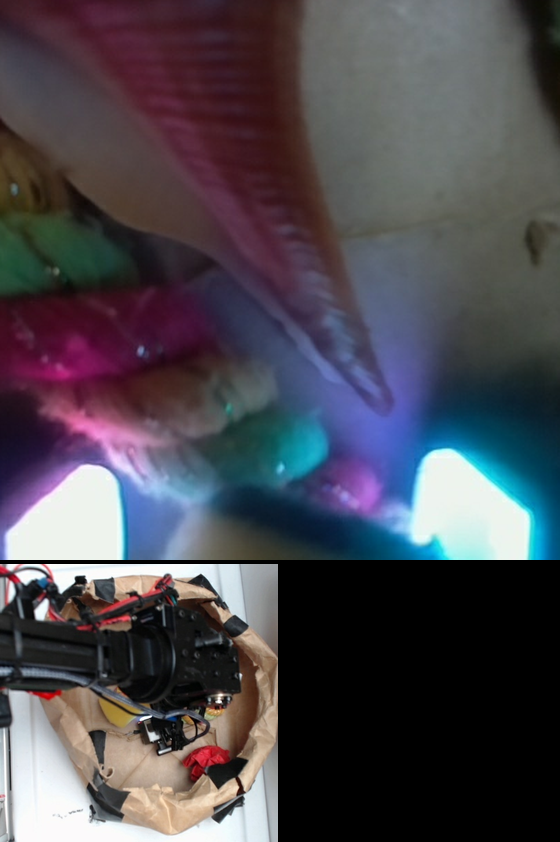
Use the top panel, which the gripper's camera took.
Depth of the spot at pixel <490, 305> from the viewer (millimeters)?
65 millimeters
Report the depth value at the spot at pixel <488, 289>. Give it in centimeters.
6 centimeters
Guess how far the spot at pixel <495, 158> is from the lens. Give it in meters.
0.06 meters
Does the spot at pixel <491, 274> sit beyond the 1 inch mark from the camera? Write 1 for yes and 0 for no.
1
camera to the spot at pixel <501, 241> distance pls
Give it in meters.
0.06 meters
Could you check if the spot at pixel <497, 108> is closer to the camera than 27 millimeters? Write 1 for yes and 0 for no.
0
